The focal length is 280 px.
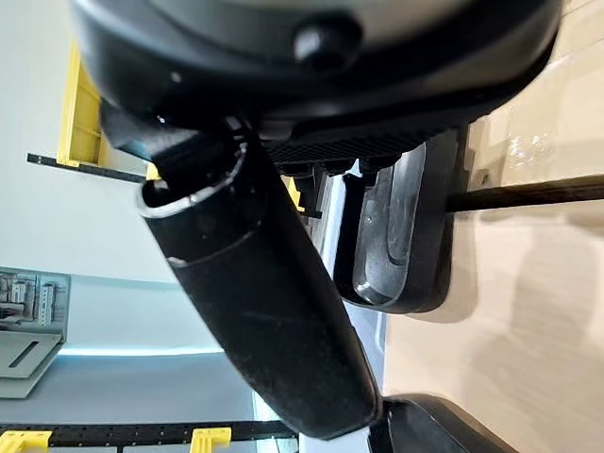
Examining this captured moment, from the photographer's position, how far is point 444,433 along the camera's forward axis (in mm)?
210

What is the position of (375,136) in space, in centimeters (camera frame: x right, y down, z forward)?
(1.8, -2.4, 6.8)

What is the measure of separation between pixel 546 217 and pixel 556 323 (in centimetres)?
6.4

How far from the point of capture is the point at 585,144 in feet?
0.550

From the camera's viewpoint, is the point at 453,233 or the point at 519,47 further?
the point at 453,233

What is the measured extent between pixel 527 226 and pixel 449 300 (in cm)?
8.2

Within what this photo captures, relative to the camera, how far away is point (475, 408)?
206 millimetres

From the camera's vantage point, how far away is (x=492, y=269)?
0.206 m

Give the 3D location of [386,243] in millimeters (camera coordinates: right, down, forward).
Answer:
(88, 8, 294)

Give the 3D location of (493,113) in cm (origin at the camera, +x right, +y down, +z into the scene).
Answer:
(14.9, -9.5, 22.1)

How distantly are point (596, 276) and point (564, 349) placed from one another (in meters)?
0.045

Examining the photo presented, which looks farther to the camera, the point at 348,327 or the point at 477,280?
the point at 477,280

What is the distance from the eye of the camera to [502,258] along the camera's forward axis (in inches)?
7.86

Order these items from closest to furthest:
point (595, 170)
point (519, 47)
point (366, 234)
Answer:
1. point (519, 47)
2. point (595, 170)
3. point (366, 234)

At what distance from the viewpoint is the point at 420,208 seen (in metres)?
0.224

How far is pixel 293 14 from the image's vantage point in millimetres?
40

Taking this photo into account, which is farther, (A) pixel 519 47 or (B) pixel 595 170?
(B) pixel 595 170

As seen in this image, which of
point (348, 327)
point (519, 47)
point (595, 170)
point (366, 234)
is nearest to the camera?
point (519, 47)

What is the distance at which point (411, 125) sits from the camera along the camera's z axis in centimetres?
6.1

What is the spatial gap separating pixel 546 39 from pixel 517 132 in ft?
0.650

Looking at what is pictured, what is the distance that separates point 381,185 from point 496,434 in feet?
0.746

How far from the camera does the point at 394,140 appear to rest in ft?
0.237

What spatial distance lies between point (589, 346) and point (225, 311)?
0.195 metres
